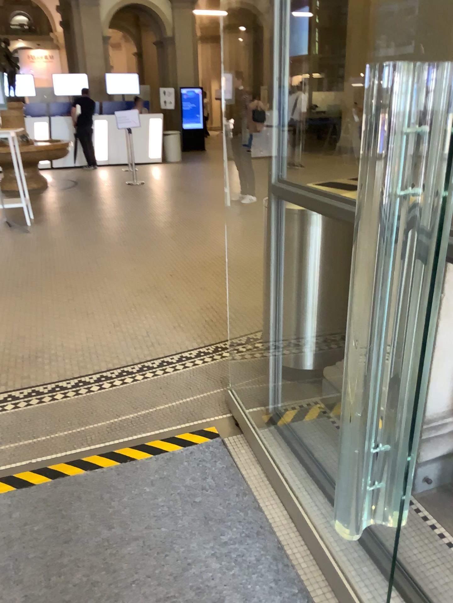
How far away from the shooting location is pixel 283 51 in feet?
6.30

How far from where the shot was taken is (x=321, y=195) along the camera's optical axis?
173 centimetres

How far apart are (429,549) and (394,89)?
1560 millimetres

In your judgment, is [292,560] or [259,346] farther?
[259,346]

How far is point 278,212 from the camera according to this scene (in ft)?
6.97

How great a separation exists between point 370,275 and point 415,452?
59 centimetres

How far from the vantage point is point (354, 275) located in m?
1.13

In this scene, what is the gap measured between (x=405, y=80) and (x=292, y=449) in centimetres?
170

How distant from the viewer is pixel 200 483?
2070mm

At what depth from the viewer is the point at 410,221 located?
1081mm

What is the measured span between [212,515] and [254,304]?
7.00 ft

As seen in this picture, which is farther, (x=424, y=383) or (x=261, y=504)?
(x=261, y=504)

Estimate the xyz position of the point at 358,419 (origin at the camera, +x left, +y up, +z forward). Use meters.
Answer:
(-0.32, -0.29, 1.22)

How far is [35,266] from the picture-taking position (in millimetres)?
4781

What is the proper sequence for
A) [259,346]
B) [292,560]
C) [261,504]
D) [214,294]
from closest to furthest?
[292,560] → [261,504] → [259,346] → [214,294]

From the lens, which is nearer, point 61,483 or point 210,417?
point 61,483

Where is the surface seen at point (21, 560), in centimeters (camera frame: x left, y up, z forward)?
(72, -91, 175)

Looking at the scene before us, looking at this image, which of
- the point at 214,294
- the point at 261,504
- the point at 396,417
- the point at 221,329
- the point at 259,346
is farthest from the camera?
the point at 214,294

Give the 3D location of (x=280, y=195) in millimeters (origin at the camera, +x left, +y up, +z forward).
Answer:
(-213, 417, 2002)

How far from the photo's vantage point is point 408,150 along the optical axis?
1.02 m

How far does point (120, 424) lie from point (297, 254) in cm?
121

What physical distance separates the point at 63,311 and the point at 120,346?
81 cm

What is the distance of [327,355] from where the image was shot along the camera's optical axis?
271cm
